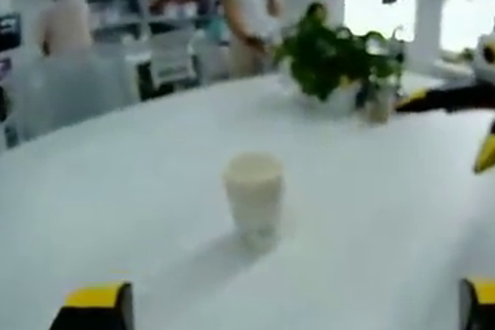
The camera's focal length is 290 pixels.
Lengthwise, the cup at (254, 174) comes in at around 124 mm.
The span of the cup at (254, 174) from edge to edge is 61 mm.
